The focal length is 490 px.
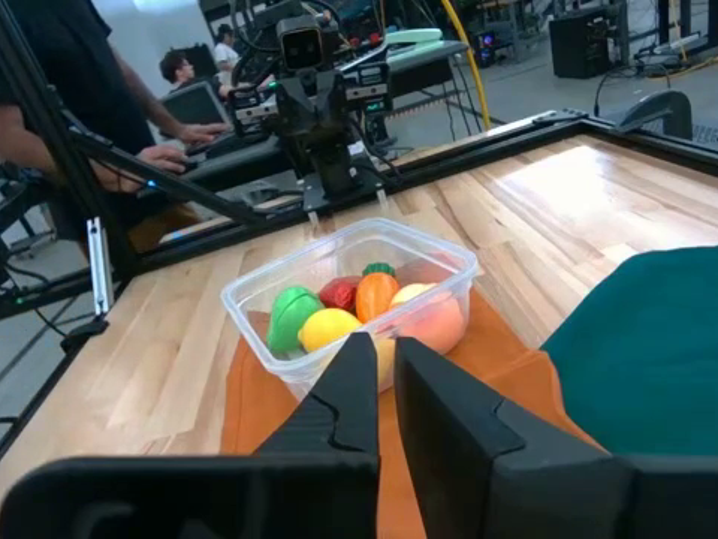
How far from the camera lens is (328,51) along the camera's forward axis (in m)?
0.545

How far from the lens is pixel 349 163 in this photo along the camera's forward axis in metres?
0.726

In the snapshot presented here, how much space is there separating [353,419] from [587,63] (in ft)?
15.491

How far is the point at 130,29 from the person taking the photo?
400.9cm

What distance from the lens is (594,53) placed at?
4.021 meters

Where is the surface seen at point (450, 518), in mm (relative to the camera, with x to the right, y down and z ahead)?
(13, 35, 69)

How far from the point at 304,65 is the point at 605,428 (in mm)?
462

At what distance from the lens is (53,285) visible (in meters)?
0.782

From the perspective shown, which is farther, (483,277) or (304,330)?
(483,277)

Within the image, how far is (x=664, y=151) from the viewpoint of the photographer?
0.581 meters

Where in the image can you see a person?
(84, 63)

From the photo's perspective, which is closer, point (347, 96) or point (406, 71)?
point (347, 96)

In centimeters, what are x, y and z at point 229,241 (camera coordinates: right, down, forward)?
(-20.4, -4.3, 74.9)

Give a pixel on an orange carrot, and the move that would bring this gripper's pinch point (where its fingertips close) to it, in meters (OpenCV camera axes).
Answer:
(373, 292), offset (0.008, 0.000, 0.299)

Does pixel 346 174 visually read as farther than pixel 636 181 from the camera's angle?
Yes

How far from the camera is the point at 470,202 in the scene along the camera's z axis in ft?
2.061

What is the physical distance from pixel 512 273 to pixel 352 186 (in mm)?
349

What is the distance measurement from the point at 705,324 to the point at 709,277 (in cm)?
5.3

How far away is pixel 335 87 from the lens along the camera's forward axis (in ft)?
1.696
